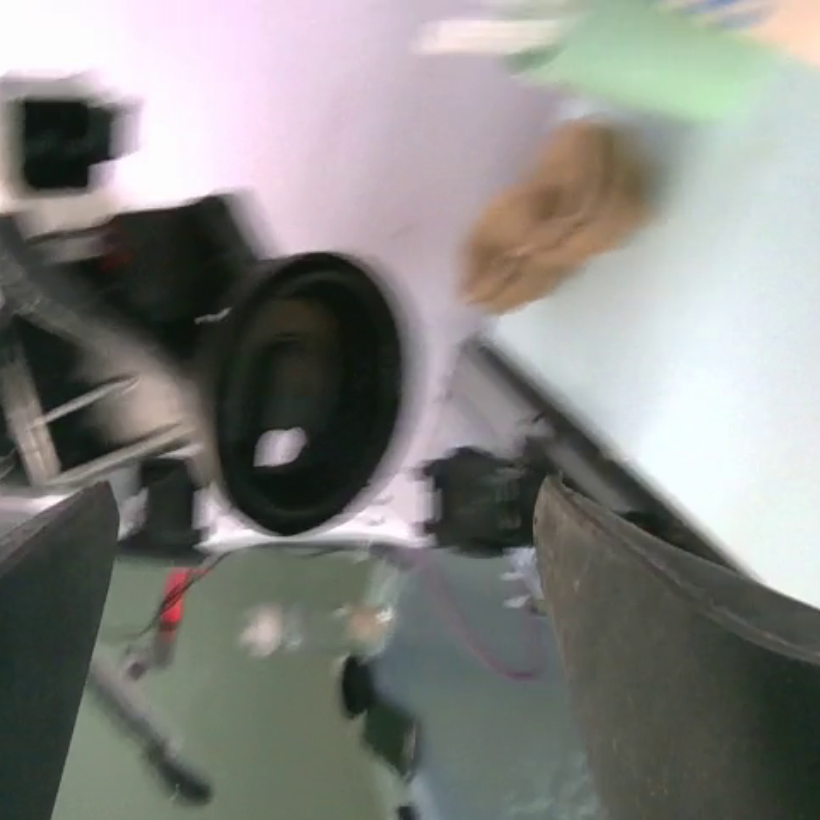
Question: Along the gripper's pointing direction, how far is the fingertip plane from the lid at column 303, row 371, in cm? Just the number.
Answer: 8.3

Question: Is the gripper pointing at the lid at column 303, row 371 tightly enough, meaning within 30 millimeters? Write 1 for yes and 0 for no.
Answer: 0

